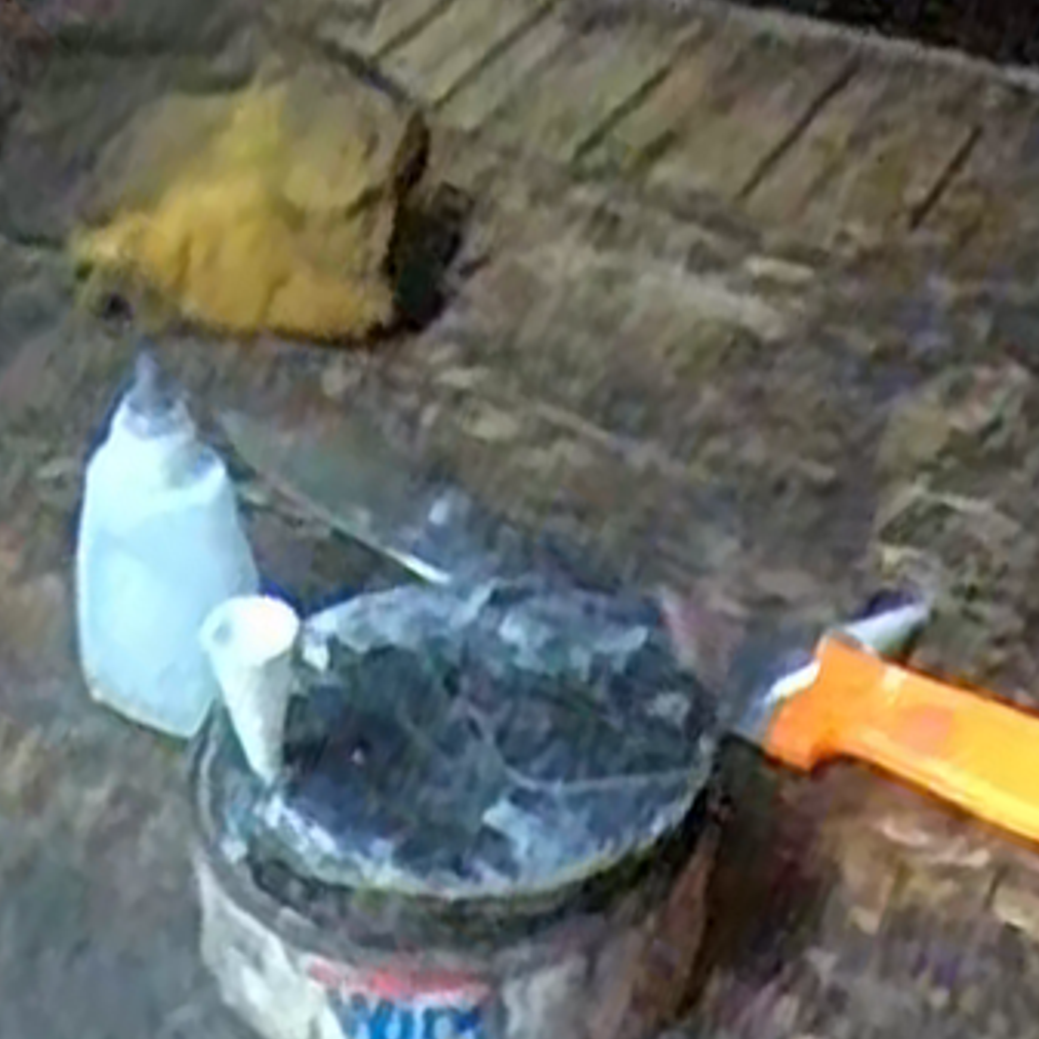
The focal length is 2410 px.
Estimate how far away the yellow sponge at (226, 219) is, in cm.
67.6
